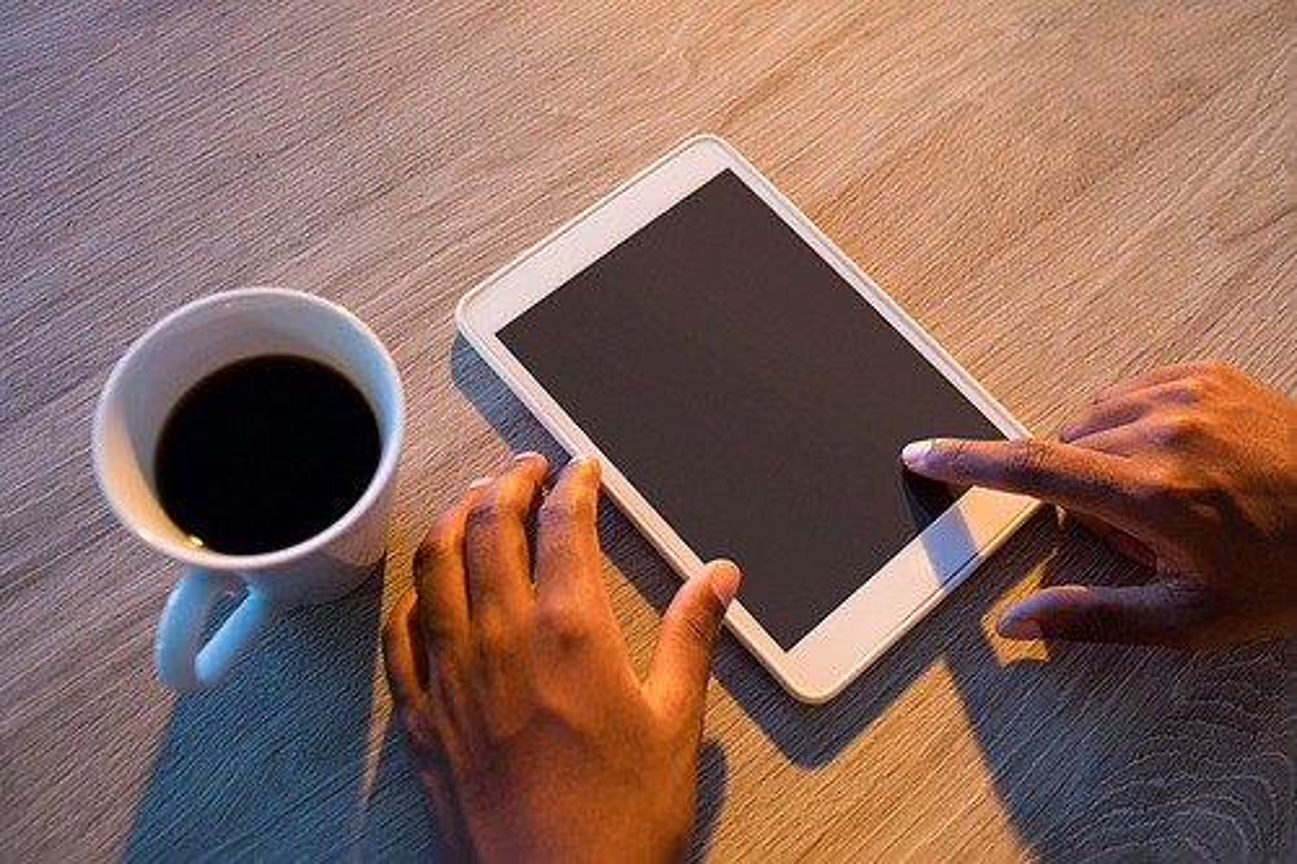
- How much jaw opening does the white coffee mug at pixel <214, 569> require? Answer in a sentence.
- The width of the white coffee mug at pixel <214, 569> is 88 mm.
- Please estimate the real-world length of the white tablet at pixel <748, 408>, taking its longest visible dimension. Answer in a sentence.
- Measured along its longest side, the white tablet at pixel <748, 408> is about 194 mm.
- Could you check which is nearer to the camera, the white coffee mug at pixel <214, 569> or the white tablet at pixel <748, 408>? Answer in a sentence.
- Between the white coffee mug at pixel <214, 569> and the white tablet at pixel <748, 408>, the lens is nearest to the white coffee mug.
